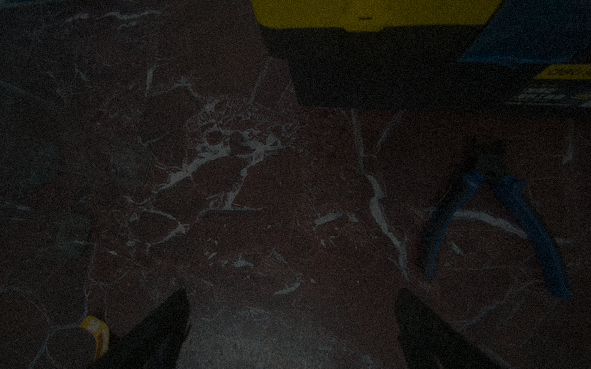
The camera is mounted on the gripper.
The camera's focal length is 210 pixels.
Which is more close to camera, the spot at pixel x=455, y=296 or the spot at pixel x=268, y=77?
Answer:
spot at pixel x=455, y=296
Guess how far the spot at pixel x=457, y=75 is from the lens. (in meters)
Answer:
0.179
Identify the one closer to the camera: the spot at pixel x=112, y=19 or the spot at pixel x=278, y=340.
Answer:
spot at pixel x=278, y=340
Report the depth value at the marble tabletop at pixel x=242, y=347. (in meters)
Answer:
0.231
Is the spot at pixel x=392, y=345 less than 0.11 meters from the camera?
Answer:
No
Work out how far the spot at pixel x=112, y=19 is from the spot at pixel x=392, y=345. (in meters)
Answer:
0.614
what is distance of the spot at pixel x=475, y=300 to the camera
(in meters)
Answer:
0.206
